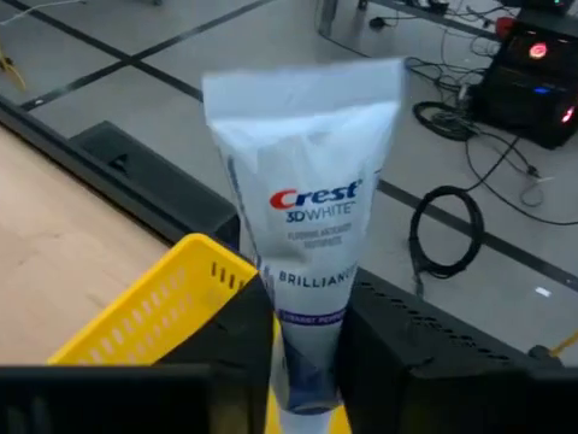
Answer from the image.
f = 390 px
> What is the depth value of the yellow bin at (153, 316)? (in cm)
Roughly 21.3 cm.
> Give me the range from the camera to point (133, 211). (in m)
Maybe 0.290 m.
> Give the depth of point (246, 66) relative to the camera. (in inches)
Point (246, 66) sits about 84.4 in away.
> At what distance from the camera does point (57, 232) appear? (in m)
I'd say 0.281 m.
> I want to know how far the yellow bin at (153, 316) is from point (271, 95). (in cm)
Approximately 18.4 cm.
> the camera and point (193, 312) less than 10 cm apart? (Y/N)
N
